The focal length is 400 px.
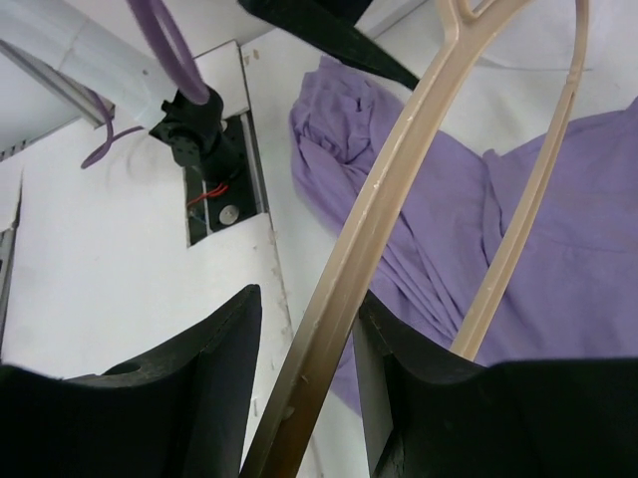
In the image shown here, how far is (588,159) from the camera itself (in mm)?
396

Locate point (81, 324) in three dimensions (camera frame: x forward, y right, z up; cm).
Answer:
(55.7, -34.2, -11.8)

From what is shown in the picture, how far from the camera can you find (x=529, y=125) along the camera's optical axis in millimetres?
444

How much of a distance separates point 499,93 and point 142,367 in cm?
51.6

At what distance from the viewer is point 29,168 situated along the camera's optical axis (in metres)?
0.79

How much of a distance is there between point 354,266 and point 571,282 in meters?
0.30

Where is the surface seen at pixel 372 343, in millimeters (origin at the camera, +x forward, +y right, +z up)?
(91, 12, -24)

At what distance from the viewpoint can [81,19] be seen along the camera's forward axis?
382 mm

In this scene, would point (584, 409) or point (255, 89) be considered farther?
point (255, 89)

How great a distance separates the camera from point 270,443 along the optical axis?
0.10 metres

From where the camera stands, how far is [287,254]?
1.588ft

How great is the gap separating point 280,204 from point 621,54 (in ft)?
1.42

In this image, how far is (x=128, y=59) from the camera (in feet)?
1.34

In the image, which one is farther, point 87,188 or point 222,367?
point 87,188

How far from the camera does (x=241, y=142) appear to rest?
59.5 cm

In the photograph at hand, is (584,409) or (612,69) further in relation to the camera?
(612,69)

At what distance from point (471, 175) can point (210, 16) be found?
0.53 metres
